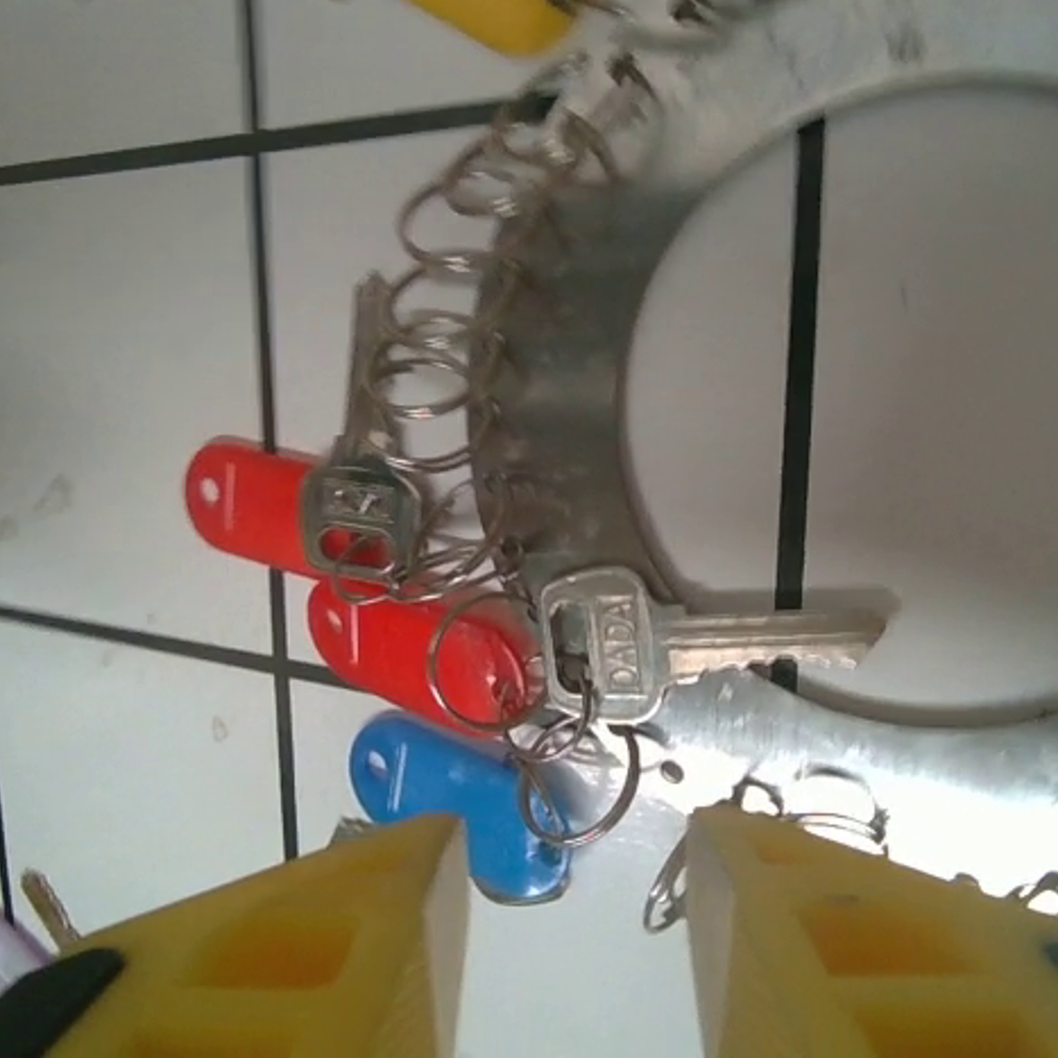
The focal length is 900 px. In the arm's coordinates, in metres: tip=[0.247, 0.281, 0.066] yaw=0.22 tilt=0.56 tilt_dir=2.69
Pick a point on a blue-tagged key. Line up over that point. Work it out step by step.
Blue-tagged key: pixel (413, 769)
Where the gripper would land: (723, 702)
Gap right in the picture ≈ -0.058 m
Gap up in the picture ≈ -0.019 m
Picture right, in the arm's axes = (cos(yaw), sin(yaw)) = (cos(0.22), sin(0.22)) = (0.976, 0.218)
Picture up, in the arm's axes = (-sin(yaw), cos(yaw)) = (-0.218, 0.976)
Move = gap right × picture right + gap up × picture up = -0.058 × (0.976, 0.218) + (-0.019) × (-0.218, 0.976) = (-0.052, -0.031) m
New position = tip + move = (0.247, 0.281) + (-0.052, -0.031) = (0.195, 0.250) m
Length of the move = √((-0.052)² + (-0.031)²) = 0.061 m
Lined up already (within 0.02 m)? 0.061 ≥ 0.02, so no
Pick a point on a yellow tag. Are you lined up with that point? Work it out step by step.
Yellow tag: pixel (499, 10)
Where the gripper would land: (723, 702)
Gap right in the picture ≈ -0.033 m
Gap up in the picture ≈ 0.107 m
Picture right, in the arm's axes = (cos(yaw), sin(yaw)) = (cos(0.22), sin(0.22)) = (0.976, 0.218)
Picture up, in the arm's axes = (-sin(yaw), cos(yaw)) = (-0.218, 0.976)
Move = gap right × picture right + gap up × picture up = -0.033 × (0.976, 0.218) + 0.107 × (-0.218, 0.976) = (-0.056, 0.097) m
New position = tip + move = (0.247, 0.281) + (-0.056, 0.097) = (0.191, 0.378) m
Length of the move = √((-0.056)² + 0.097²) = 0.112 m
Lined up (within 0.02 m)? 0.112 ≥ 0.02, so no
